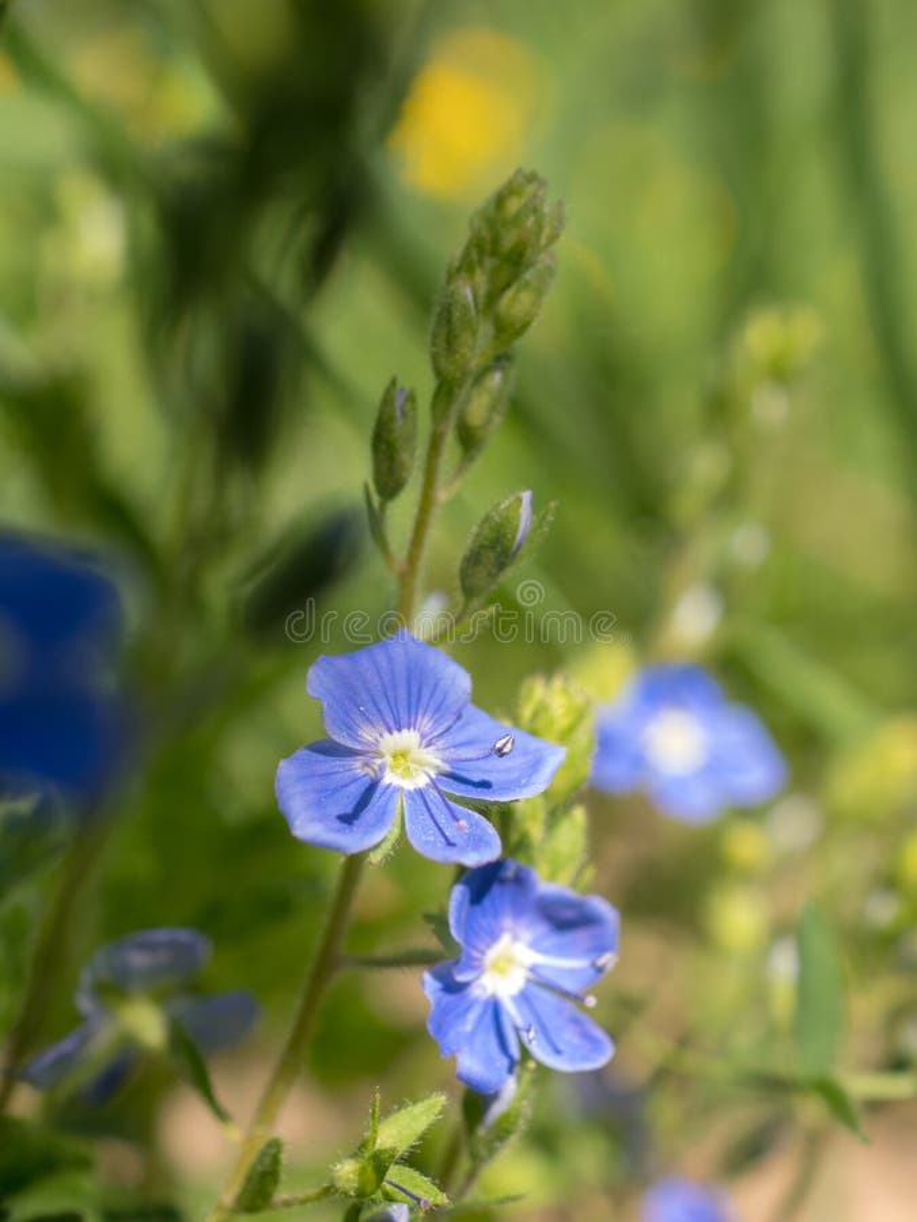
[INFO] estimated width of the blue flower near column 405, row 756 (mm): 10
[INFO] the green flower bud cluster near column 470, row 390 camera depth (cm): 9.1
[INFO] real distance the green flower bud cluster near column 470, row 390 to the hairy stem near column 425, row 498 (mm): 5
